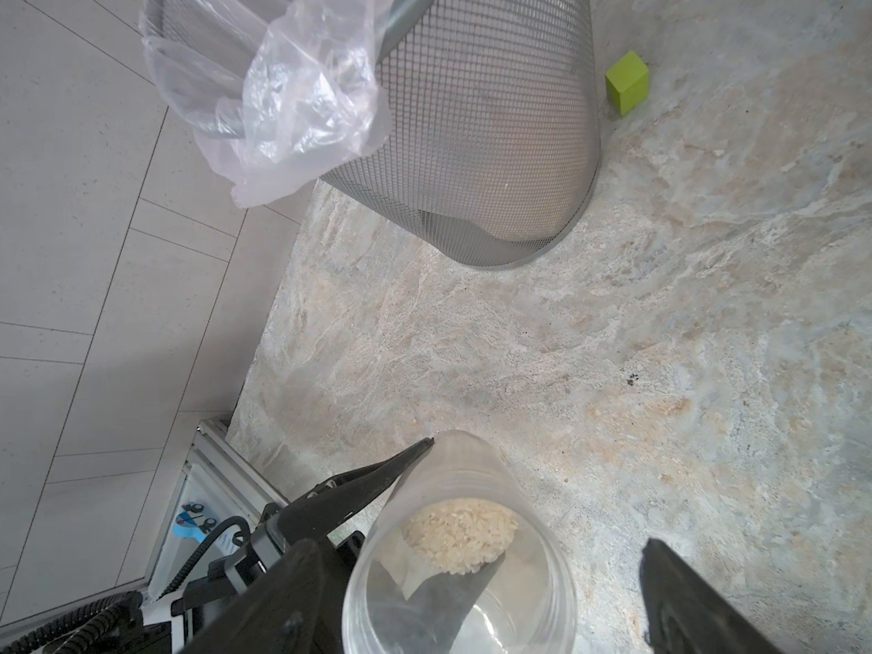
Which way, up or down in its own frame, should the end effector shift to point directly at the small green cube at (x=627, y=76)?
Go up.
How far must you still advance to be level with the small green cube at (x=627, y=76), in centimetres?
36.0 centimetres from the fingertips.
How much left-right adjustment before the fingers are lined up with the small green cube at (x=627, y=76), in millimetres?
It's 143 millimetres right.
